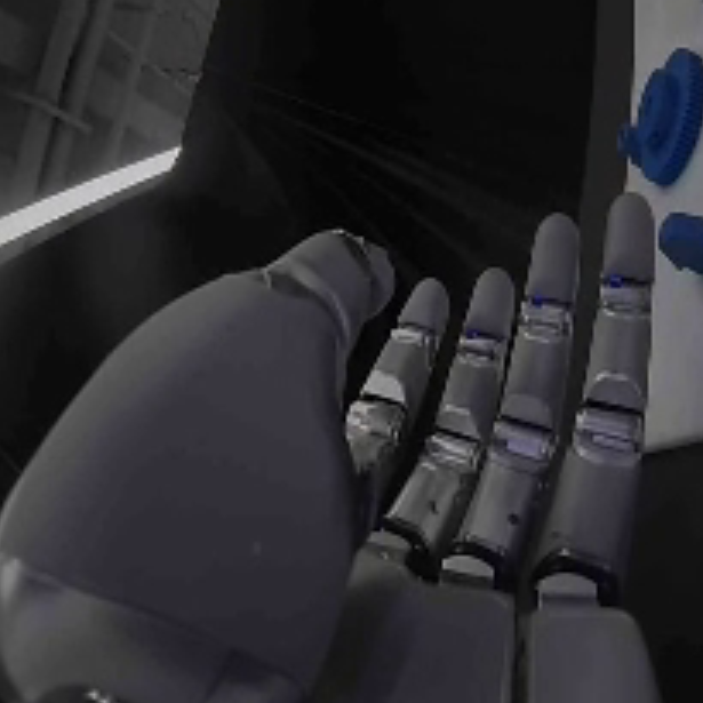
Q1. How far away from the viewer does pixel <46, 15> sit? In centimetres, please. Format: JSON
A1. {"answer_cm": 171.1}

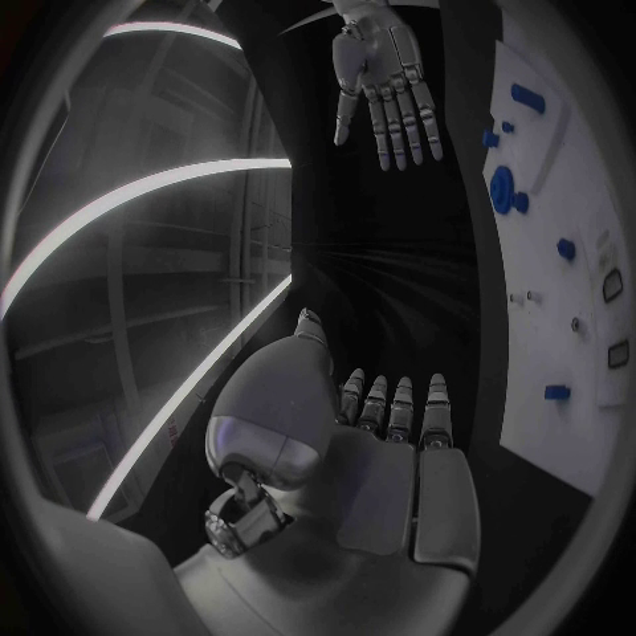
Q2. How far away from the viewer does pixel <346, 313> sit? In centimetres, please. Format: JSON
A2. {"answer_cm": 114.4}

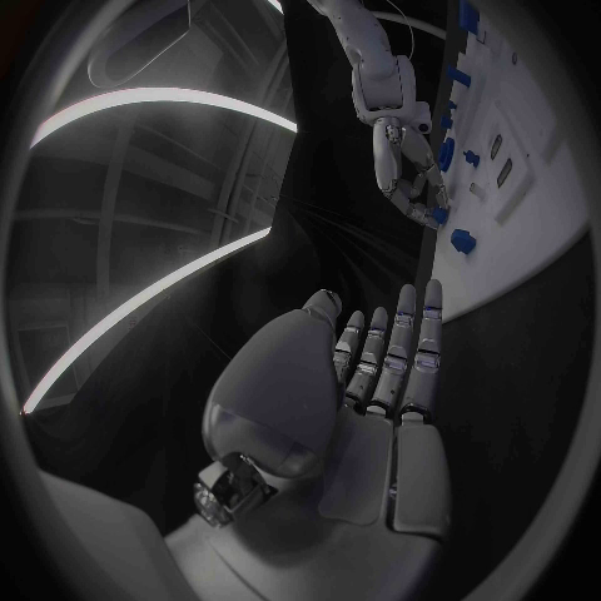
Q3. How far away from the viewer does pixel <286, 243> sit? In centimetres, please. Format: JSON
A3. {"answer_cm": 130.5}

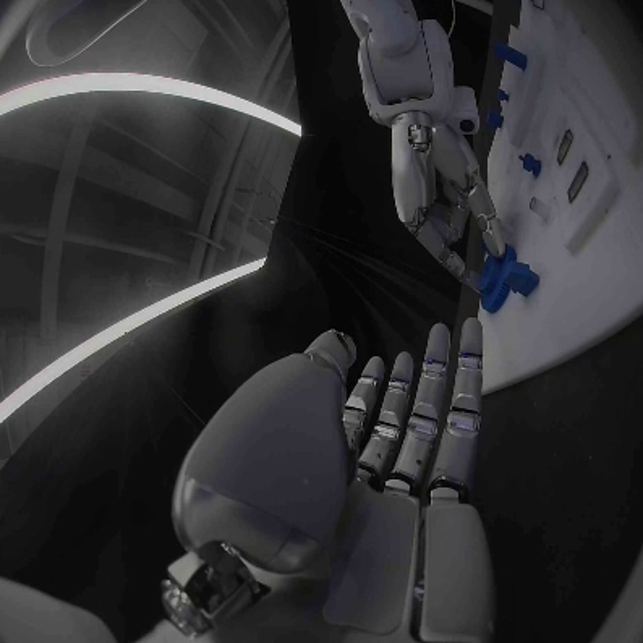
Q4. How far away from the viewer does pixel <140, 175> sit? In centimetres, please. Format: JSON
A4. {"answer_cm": 132.7}

